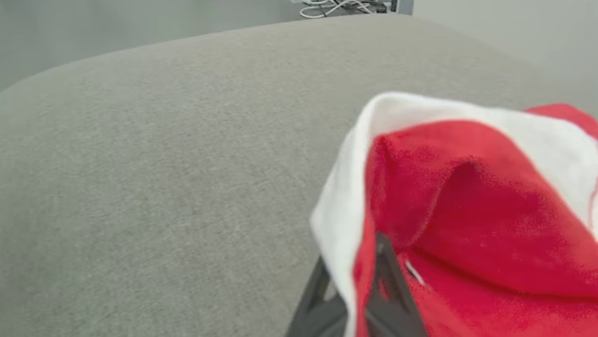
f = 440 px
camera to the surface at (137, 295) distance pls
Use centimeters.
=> Roughly 21 centimeters.
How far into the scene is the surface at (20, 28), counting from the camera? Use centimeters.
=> Roughly 181 centimeters.
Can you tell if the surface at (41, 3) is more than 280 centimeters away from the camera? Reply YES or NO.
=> NO.
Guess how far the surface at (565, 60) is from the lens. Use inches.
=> Roughly 26 inches.
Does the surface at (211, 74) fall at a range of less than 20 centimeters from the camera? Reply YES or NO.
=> NO.
